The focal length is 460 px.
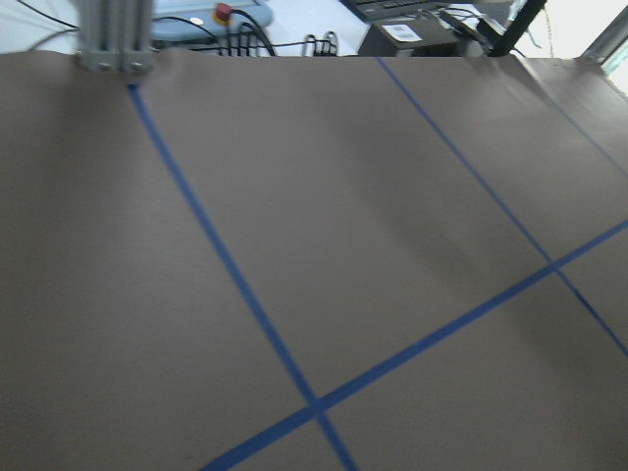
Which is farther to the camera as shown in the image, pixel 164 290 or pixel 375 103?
pixel 375 103

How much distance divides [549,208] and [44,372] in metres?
0.68

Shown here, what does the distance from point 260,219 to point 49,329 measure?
203 millimetres

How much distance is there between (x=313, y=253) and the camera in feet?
1.46

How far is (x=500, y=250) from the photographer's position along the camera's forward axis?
57.9 cm

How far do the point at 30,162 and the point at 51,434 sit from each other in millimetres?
225

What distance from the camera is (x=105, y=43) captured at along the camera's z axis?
448 millimetres

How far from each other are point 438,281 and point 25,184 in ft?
1.31

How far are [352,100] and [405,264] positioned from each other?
0.28 m

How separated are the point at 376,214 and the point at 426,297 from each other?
111 millimetres

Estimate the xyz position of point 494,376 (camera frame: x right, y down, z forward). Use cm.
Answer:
(17.6, 13.6, 44.5)

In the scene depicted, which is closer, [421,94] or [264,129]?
[264,129]

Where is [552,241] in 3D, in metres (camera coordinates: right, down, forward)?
(0.338, 0.006, 0.644)

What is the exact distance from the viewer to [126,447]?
11.17 inches

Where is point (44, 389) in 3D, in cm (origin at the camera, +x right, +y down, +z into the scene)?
(-16.9, 9.5, 28.5)

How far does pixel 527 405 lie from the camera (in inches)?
17.26

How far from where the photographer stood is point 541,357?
0.49m

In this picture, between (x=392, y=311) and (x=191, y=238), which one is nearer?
(x=191, y=238)

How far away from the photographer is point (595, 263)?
0.65m

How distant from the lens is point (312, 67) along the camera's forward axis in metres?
0.67

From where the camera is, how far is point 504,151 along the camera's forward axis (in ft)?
2.48

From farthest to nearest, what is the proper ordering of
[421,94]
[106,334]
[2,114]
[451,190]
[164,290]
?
[421,94] → [451,190] → [2,114] → [164,290] → [106,334]

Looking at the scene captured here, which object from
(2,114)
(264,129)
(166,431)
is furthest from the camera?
(264,129)
